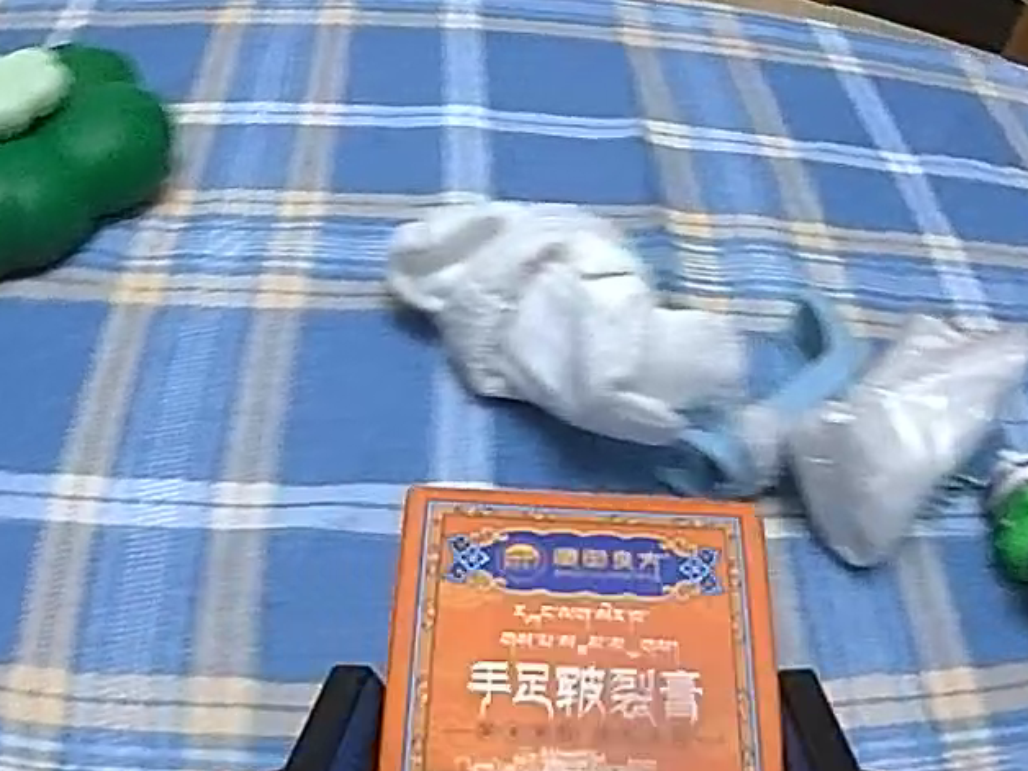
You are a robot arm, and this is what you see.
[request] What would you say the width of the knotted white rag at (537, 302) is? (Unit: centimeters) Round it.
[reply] approximately 4 centimeters
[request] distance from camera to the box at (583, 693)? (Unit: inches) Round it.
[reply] approximately 4 inches
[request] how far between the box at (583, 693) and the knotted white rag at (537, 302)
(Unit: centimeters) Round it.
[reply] approximately 12 centimeters
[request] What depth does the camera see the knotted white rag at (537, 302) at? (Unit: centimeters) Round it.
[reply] approximately 22 centimeters
